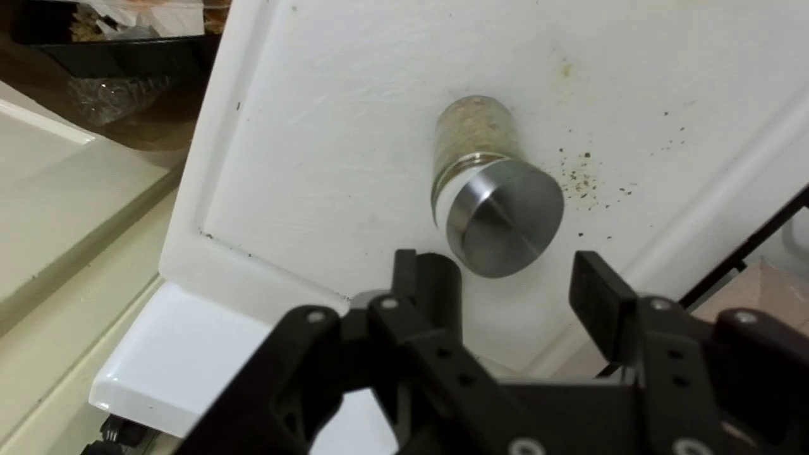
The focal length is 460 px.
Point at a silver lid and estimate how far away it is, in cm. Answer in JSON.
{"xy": [507, 207], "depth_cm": 15.8}
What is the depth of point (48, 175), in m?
0.468
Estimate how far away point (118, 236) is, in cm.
46.5
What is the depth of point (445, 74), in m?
0.234
